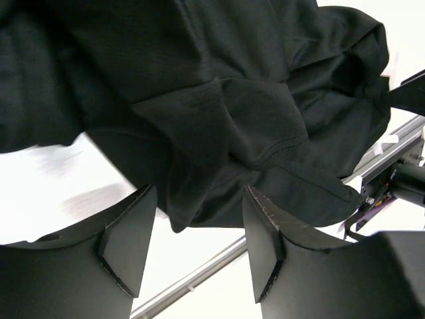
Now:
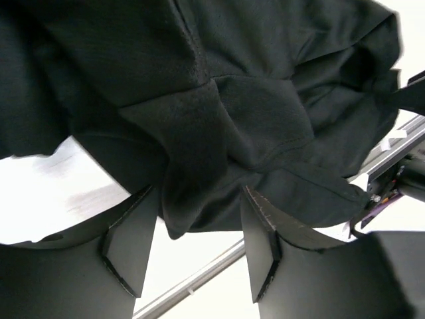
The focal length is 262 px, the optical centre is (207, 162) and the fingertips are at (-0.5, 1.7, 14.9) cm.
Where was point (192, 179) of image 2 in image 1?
[194, 175]
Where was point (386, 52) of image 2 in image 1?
[375, 59]
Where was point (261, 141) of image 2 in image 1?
[259, 139]
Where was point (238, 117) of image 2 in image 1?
[238, 116]
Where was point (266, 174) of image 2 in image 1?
[264, 172]
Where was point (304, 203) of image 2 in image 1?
[300, 201]
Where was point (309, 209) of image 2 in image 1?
[305, 208]
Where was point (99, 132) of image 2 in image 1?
[109, 129]
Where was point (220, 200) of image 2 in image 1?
[220, 196]
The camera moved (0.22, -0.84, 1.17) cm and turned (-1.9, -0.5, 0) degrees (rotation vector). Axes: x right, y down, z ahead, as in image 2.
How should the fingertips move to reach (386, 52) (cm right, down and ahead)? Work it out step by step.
Same point in image 1: (375, 59)
Lens distortion: small
Without the rotation = (375, 59) rotated by (1.9, 0.5, 0) degrees = (381, 48)
Shift in x = 381 - 386 = -5 px, too small to triangulate
Depth ~ 24.2 cm
Right of the camera ~ 16.8 cm
Down from the camera ~ -10.3 cm
Offset = (right, down, depth) - fingertips = (16.8, -10.3, 24.2) - (-0.5, 1.7, 14.9) = (17.3, -12.0, 9.3) cm
Between the fingers? no
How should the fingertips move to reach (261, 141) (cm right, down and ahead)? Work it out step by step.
Same point in image 1: (259, 139)
Lens distortion: small, but the parallax is too slight for a reliable depth
Depth ~ 18.5 cm
Right of the camera = (x - centre x) * depth / focal length = (261 - 207) * 18.5 / 262 = 3.8 cm
Down from the camera = (y - centre y) * depth / focal length = (141 - 162) * 18.5 / 262 = -1.5 cm
Offset = (right, down, depth) - fingertips = (3.8, -1.5, 18.5) - (-0.5, 1.7, 14.9) = (4.3, -3.2, 3.6) cm
Between the fingers? no
